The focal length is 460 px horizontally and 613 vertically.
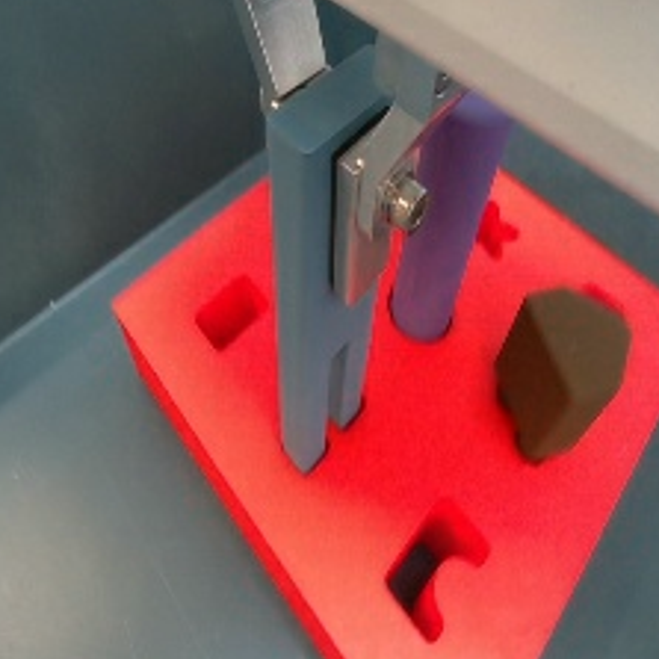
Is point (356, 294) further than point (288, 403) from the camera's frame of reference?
No

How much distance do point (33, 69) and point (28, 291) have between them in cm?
10.1

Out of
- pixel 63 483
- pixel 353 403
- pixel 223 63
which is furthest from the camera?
pixel 223 63

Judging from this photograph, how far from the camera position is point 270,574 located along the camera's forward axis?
233 mm

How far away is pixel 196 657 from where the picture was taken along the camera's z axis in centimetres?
21.4

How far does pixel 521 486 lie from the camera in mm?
209

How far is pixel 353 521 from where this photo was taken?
0.648 feet

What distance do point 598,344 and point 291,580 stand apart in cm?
14.3

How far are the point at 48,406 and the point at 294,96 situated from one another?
0.229 metres

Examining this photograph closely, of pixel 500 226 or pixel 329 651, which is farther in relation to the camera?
pixel 500 226

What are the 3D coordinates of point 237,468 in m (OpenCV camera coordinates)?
(-0.041, 0.047, 0.205)

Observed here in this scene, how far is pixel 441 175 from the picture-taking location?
0.180 m

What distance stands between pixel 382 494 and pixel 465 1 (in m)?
0.162

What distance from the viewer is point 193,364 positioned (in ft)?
0.747

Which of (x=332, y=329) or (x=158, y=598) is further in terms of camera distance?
(x=158, y=598)

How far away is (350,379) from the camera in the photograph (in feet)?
0.659

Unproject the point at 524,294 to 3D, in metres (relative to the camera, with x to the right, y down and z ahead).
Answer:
(0.108, -0.015, 0.261)

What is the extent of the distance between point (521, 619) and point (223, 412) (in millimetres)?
143

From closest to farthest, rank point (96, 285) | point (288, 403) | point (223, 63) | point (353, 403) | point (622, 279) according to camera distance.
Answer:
point (288, 403) < point (353, 403) < point (622, 279) < point (96, 285) < point (223, 63)

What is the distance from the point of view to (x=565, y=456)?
0.711ft

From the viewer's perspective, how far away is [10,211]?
0.863 feet

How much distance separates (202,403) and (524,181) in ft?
0.931

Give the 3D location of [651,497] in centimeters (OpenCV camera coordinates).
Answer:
(18.1, 7.1, 26.4)
